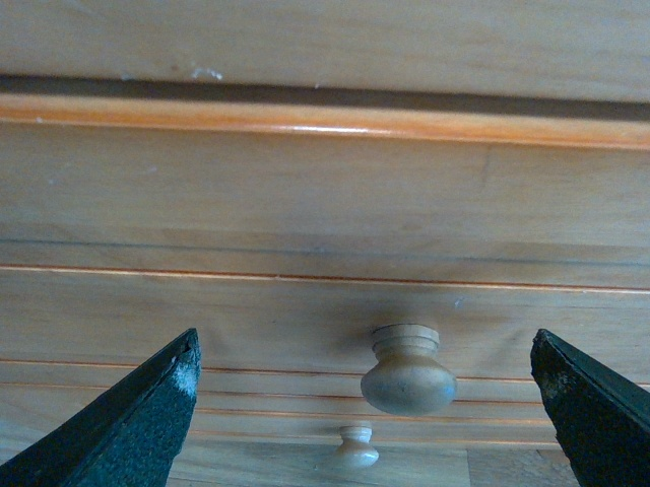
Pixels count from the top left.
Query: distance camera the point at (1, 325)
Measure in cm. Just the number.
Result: 11.2
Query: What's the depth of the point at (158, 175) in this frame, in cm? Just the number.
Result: 6.2
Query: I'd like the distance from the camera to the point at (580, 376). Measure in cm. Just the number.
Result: 8.2
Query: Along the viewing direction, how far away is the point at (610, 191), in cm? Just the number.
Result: 6.3
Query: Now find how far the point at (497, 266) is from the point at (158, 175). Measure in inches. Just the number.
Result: 2.6
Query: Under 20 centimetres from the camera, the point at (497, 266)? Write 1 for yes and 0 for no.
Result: 1
